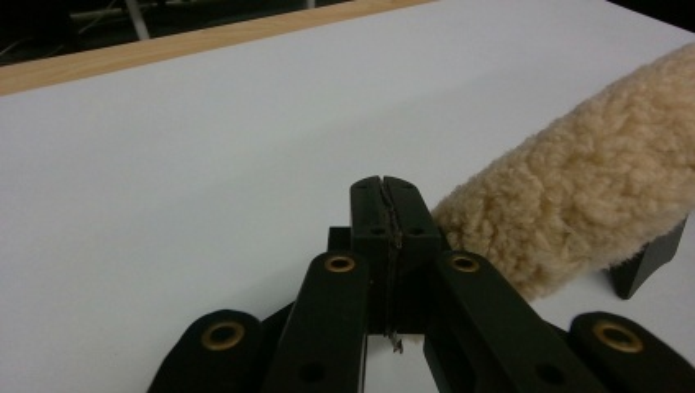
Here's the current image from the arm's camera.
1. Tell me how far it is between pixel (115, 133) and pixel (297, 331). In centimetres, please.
Somewhere around 23.6 centimetres.
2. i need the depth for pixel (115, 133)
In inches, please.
Estimated at 9.1 inches.
